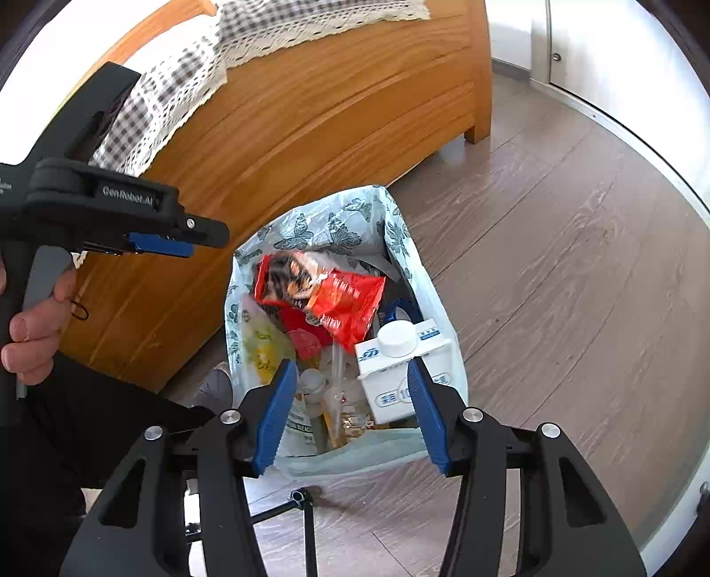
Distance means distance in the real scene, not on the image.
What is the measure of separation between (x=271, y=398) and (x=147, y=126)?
0.30 meters

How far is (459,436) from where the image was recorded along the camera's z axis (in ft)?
0.24

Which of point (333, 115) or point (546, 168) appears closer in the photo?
point (333, 115)

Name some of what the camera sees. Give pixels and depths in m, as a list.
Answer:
- red snack wrapper [329, 298]: 0.281 m
- black stand leg [306, 511]: 0.340 m
- butterfly-print trash bag [329, 227]: 0.302 m
- yellow packet [262, 351]: 0.296 m
- wood floor [555, 266]: 0.393 m
- white milk carton [400, 364]: 0.193 m

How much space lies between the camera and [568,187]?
43.5 centimetres

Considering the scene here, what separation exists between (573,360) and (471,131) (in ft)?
1.76

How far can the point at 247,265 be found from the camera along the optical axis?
32.2 cm

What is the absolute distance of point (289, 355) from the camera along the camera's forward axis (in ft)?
1.11

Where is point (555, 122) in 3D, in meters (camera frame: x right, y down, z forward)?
(0.596, -0.507, 0.513)

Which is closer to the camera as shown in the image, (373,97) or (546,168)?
(373,97)

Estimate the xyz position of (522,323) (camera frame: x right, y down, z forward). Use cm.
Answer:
(27.6, 4.8, 38.1)

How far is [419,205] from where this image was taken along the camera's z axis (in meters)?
0.53

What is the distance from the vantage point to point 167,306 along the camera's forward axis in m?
0.37

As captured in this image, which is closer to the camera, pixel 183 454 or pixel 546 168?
pixel 183 454

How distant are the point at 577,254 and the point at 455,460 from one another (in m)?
0.52

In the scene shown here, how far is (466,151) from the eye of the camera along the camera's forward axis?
554mm

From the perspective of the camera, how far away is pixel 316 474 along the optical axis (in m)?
0.21

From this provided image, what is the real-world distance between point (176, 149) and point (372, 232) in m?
0.26
